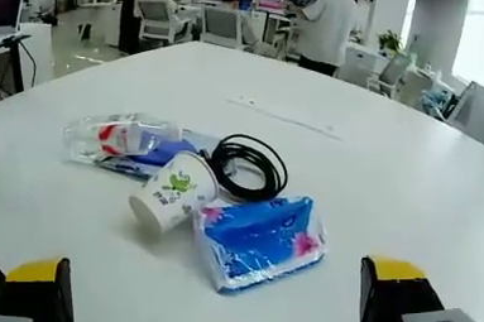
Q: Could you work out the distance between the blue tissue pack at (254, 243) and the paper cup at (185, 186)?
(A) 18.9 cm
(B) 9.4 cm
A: B
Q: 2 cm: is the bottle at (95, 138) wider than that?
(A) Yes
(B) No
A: A
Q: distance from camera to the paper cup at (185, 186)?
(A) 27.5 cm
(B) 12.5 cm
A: A
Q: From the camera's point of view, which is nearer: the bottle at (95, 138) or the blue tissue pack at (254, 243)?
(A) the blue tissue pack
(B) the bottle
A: A
